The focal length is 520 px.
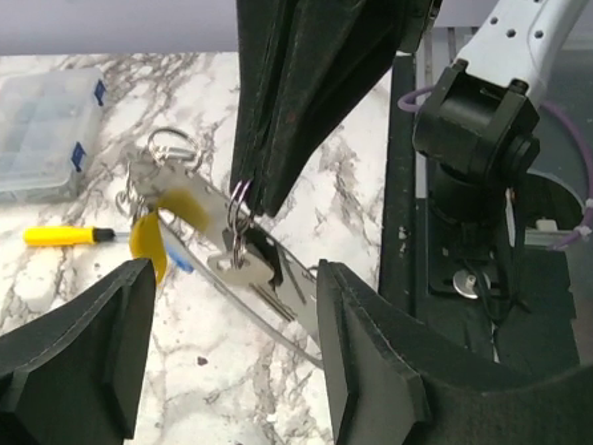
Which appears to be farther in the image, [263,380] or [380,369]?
[263,380]

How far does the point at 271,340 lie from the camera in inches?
17.48

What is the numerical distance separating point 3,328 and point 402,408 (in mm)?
501

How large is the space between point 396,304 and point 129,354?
0.363 meters

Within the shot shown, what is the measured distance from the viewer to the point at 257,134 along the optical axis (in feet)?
0.558

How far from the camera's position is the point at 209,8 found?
0.713 m

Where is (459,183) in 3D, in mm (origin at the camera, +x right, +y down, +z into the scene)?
(138, -33, 454)

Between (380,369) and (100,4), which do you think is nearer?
(380,369)

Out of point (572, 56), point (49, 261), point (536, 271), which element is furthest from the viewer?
point (572, 56)

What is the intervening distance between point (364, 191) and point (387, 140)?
81 mm

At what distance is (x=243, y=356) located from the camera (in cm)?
43.7

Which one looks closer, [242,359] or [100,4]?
[242,359]

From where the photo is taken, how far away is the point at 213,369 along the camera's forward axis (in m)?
0.431

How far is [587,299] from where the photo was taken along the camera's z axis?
44.3 centimetres

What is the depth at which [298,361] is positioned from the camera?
0.430 m

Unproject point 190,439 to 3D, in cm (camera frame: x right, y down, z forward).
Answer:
(-8.1, 16.6, 39.7)

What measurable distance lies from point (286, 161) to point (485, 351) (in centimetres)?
31.7

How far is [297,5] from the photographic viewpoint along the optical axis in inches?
5.74

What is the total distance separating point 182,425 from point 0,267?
26.9cm

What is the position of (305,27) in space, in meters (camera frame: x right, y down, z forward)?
(0.002, -0.055, 0.146)

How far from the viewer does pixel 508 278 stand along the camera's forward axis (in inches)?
17.93

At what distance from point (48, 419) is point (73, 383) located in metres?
0.010

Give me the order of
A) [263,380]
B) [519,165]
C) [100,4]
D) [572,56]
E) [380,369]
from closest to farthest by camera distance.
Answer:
[380,369], [519,165], [263,380], [572,56], [100,4]
